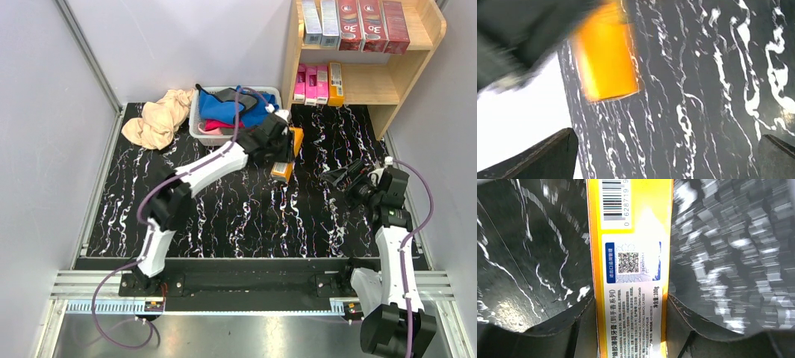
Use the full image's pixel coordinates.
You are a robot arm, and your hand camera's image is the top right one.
The distance separating the held box at (594, 19) from the fingertips is 13.4cm.
